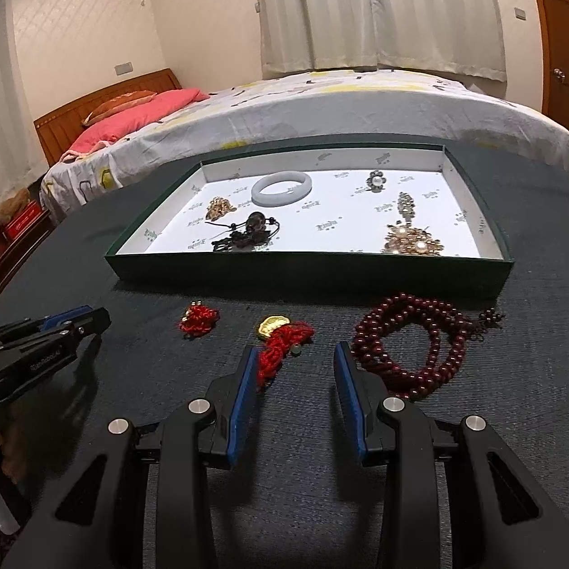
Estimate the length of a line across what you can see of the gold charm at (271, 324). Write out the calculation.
Physical span ≈ 1.9 cm
Edges: (258, 334), (283, 316)
Apparent span = √((283 - 258)² + (334 - 316)²) = 31 px
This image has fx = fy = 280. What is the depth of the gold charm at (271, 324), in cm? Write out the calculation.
Depth = focal length × physical span / apparent span = 280 × 1.9 / 31 = 17.2 cm
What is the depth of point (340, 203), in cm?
26.2
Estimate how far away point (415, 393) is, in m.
0.12
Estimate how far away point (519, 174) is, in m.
0.28
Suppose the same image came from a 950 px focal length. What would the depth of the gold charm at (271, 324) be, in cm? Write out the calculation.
Depth = focal length × physical span / apparent span = 950 × 1.9 / 31 = 58.2 cm
